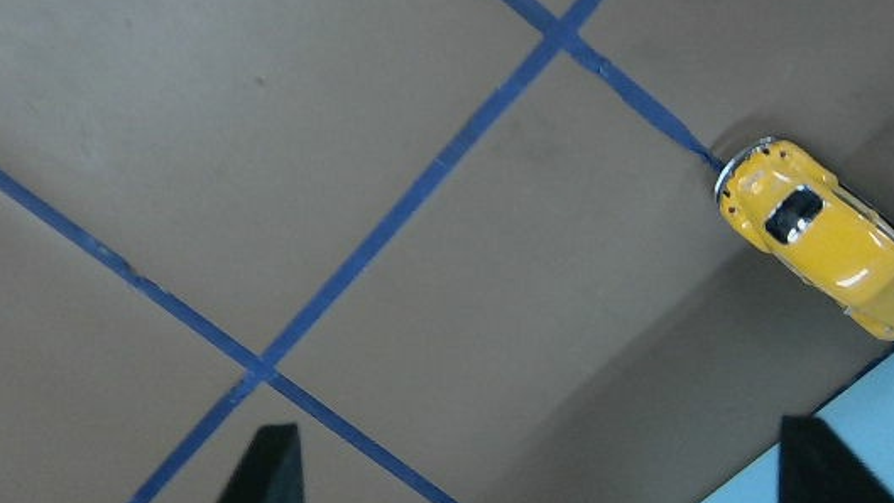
How far is the yellow beetle car near 779,198 beyond where the jaws currently end, along the gripper axis? Round it. Answer: 19 cm.
How far do I need to slide sideways to line up with the yellow beetle car near 779,198? Round it. Answer: Right by 12 cm.
What vertical jog, in the tool frame, puts the fingertips in line with the yellow beetle car near 779,198? Round it. Answer: Up by 2 cm.
